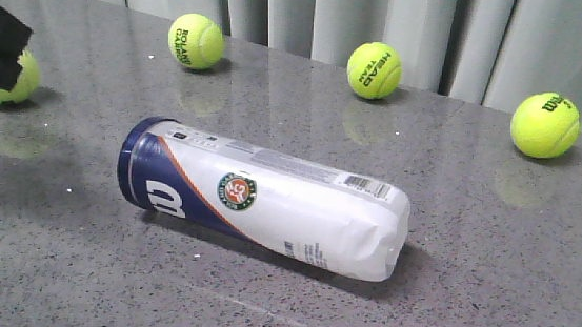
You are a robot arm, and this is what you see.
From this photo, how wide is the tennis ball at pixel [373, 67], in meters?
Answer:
0.064
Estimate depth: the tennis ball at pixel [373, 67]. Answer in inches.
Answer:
24.0
